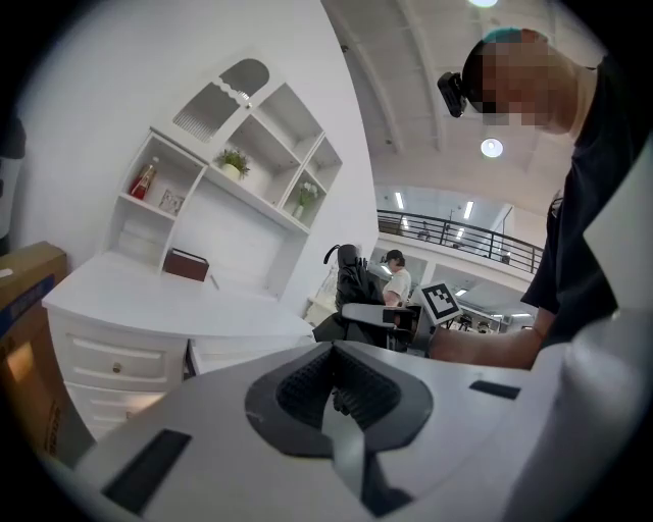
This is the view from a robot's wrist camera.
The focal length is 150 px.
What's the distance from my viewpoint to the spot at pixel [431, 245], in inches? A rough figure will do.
Approximately 146 inches.
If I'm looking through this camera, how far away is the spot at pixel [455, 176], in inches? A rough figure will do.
Roughly 152 inches from the viewpoint.
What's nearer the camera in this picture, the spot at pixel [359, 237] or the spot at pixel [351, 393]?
The closer one is the spot at pixel [351, 393].
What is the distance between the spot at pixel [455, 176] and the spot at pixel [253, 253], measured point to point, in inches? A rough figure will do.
Around 242 inches.
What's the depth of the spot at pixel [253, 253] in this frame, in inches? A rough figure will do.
It's roughly 40 inches from the lens.
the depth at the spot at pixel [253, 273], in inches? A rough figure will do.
Roughly 42 inches.
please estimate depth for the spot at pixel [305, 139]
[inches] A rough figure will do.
Maybe 37 inches.
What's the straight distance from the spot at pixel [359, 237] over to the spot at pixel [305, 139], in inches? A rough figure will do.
Straight line: 57 inches.
